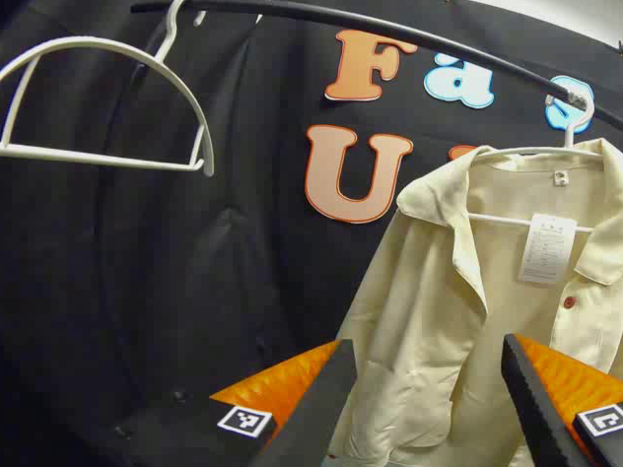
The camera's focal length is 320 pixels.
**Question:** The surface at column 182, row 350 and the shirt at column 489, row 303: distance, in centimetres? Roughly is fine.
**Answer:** 88 centimetres

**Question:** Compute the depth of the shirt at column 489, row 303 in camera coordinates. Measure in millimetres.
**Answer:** 324 millimetres

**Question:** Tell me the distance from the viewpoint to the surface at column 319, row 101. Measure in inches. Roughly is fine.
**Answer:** 37 inches

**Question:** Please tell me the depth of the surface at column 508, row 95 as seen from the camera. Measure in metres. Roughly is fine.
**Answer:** 0.74 metres

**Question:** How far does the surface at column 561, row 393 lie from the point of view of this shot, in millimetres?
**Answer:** 69 millimetres

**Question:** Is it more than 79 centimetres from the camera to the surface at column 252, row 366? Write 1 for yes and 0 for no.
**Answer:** 1

